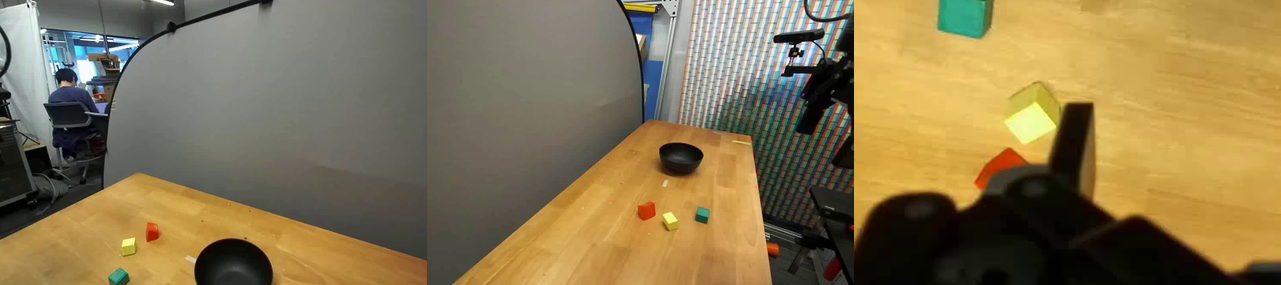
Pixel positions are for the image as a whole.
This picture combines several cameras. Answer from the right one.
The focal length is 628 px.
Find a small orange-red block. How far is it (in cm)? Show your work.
Location: (999, 166)
Edges: (974, 180), (1020, 154)
Size in pixels = sqrt((1020 - 974)**2 + (180 - 154)**2) = 53 px
Real size ~ 4.8 cm
Depth = focal length * real size / size in pixels = 628 * 4.8 / 53 = 56.9 cm
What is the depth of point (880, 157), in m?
0.55
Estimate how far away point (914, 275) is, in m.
0.09
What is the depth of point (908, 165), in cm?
54.9
